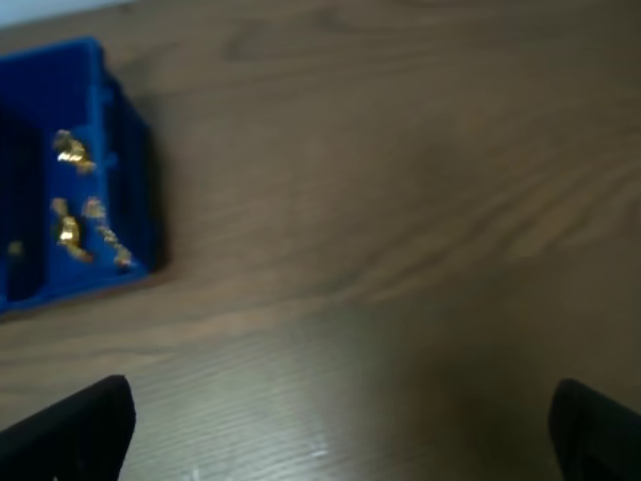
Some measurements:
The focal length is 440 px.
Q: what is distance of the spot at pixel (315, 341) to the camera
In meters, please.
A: 0.314 m
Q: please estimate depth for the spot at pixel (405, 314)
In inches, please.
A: 12.5 in
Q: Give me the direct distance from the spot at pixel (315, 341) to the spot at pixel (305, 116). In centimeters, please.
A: 19.3 cm
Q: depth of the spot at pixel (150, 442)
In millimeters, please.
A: 298 mm
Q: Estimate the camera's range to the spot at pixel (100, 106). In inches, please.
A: 11.6 in
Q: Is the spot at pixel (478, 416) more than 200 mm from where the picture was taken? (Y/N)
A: Y
